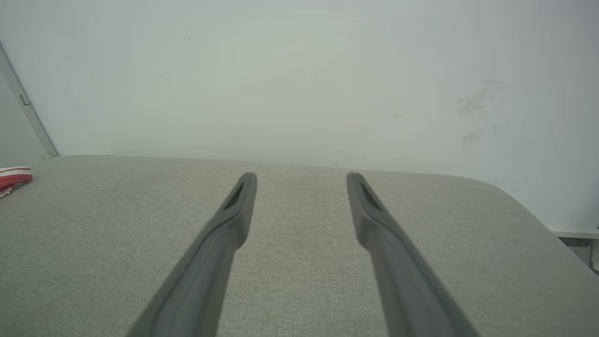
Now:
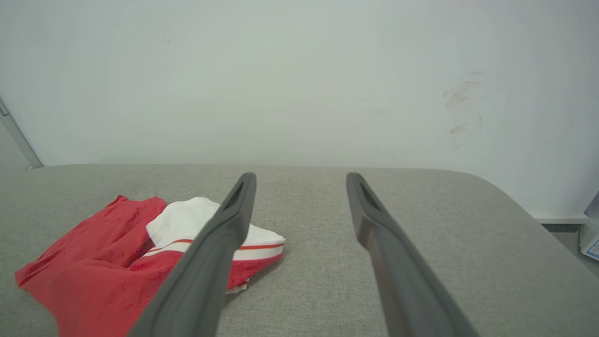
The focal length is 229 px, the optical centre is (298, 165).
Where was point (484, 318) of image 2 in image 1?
[497, 321]
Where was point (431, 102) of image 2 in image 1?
[445, 109]
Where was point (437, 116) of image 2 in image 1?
[451, 123]
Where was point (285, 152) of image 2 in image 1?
[296, 153]
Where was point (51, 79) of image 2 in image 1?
[73, 71]
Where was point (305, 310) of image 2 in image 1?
[319, 303]
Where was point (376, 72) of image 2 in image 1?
[392, 76]
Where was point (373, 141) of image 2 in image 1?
[385, 145]
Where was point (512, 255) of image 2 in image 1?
[525, 262]
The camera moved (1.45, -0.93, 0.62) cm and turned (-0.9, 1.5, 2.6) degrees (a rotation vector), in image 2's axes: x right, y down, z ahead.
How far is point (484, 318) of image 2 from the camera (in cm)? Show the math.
Same point in image 1: (497, 321)
Lens distortion: too large to triangulate
Depth by eye ≈ 21.3 cm
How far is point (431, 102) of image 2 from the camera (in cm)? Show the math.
Same point in image 1: (445, 109)
Lens distortion: small
Without the rotation = (445, 109) rotated by (0.9, -1.5, -2.6) degrees = (435, 100)
Shift in x = 435 - 431 = 4 px, too small to triangulate
Depth by eye ≈ 57.7 cm
